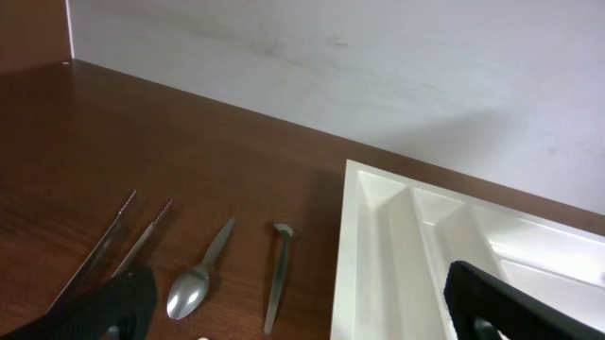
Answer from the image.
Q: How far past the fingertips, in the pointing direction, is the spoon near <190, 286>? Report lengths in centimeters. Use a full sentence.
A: Looking down the gripper's axis, the fingertips are behind the spoon near <190, 286> by 11.6 centimeters.
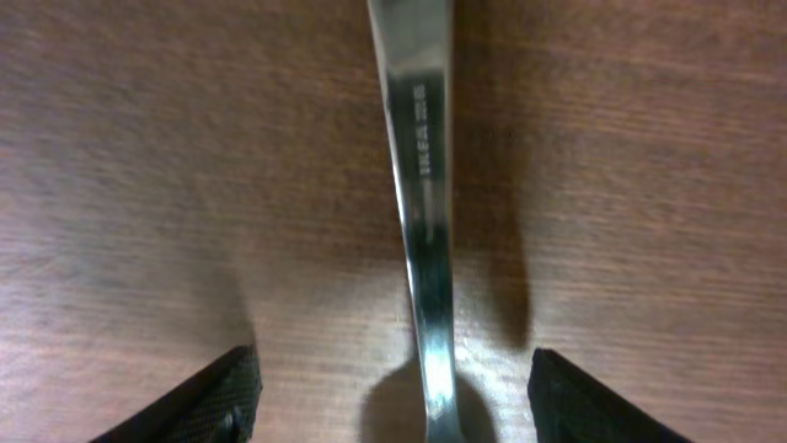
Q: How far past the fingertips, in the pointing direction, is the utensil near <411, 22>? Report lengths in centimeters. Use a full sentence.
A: Looking down the gripper's axis, the fingertips are behind the utensil near <411, 22> by 1.6 centimeters.
